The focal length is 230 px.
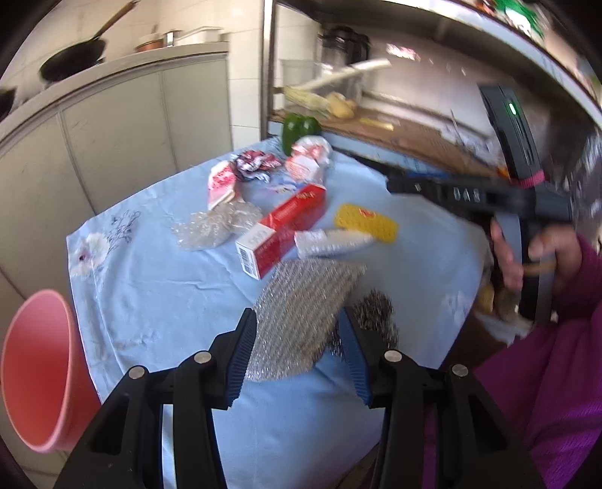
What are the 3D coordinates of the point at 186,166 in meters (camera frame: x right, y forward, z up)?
(-0.490, 0.874, 0.386)

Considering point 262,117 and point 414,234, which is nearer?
point 414,234

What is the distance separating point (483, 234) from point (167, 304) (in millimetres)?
461

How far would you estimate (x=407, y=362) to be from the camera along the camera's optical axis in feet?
0.235

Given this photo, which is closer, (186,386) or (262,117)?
(186,386)

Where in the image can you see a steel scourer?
(377,320)

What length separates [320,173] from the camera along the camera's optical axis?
34.2 centimetres

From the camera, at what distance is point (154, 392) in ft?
0.197

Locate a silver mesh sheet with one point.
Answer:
[301, 312]

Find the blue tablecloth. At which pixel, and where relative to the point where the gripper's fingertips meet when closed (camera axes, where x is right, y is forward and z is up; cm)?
[158,286], offset (-14.9, 8.2, 0.2)

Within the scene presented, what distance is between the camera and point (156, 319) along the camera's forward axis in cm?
18.7

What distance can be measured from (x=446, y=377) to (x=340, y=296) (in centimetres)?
12.3

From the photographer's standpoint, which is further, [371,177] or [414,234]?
[371,177]

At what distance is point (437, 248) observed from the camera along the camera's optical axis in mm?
273

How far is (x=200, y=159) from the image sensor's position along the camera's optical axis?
3.055 feet

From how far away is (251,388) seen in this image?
6.14 inches

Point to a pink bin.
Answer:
[37, 369]

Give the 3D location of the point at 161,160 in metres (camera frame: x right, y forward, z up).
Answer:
(-0.533, 0.731, 0.369)

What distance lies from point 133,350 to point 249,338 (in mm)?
149

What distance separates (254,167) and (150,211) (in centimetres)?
17.2

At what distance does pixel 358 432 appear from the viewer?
0.438ft
